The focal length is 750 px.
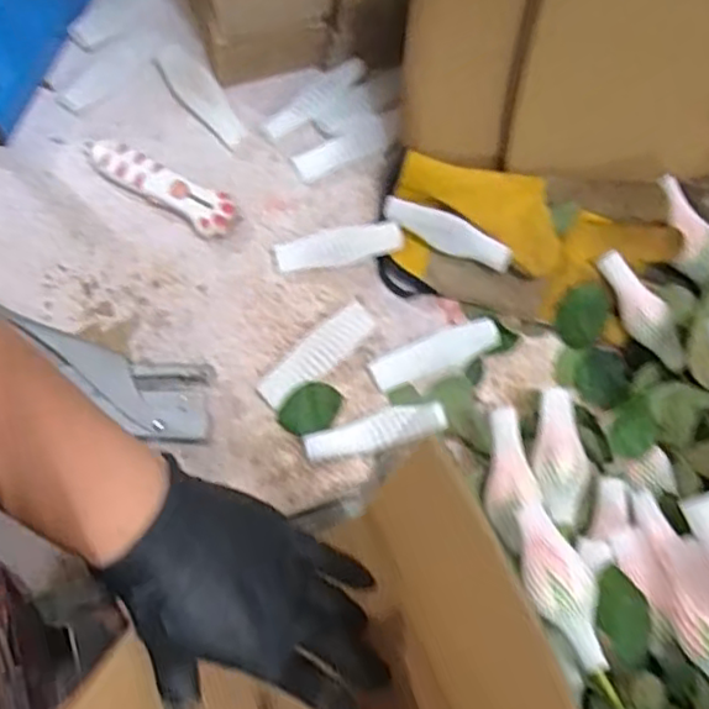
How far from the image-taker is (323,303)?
52.9 cm

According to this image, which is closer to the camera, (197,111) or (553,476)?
(553,476)

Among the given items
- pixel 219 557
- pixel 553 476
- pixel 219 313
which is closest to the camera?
pixel 219 557

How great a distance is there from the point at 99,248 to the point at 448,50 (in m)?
0.267

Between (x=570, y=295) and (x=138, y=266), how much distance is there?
0.298 metres

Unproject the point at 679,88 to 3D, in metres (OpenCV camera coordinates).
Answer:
(0.234, -0.192, 0.542)

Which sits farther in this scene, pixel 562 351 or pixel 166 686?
pixel 562 351

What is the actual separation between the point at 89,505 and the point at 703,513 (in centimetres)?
28.7

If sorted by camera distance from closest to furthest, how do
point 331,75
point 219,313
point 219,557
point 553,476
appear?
point 219,557 < point 553,476 < point 219,313 < point 331,75

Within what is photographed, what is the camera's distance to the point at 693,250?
0.505m

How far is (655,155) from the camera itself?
0.580 metres

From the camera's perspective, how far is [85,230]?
52.1cm

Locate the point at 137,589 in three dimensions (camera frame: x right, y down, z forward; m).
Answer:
(-0.092, 0.100, 0.319)

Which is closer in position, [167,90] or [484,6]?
[484,6]

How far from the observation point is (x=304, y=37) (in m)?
0.561

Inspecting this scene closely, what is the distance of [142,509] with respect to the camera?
0.316 m

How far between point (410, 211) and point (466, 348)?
0.341 feet

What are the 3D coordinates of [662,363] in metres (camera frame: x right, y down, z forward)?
(0.205, 0.006, 0.499)

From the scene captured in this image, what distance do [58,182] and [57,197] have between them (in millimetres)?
12

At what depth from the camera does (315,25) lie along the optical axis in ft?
1.818

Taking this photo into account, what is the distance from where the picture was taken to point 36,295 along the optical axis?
504 mm

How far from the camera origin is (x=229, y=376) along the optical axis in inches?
19.64

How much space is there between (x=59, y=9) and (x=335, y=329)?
317 millimetres
